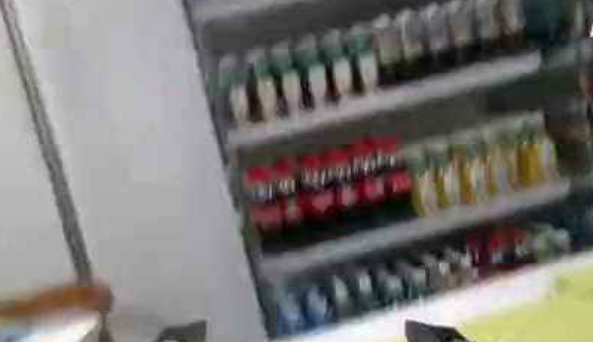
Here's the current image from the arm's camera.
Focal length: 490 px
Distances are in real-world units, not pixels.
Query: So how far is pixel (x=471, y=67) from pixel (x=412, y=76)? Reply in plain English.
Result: Around 0.18 meters.
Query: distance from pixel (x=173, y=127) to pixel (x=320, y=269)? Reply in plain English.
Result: Roughly 0.81 meters in a straight line.
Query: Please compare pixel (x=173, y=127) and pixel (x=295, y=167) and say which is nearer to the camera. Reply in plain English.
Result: Pixel (x=295, y=167) is closer.
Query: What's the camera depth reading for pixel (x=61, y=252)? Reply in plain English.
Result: Its depth is about 1.82 meters.
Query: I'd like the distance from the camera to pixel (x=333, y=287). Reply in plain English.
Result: About 1.32 meters from the camera.
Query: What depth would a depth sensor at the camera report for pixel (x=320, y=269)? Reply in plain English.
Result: 1.39 meters from the camera.
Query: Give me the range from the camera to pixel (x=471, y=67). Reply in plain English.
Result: Approximately 1.38 meters.
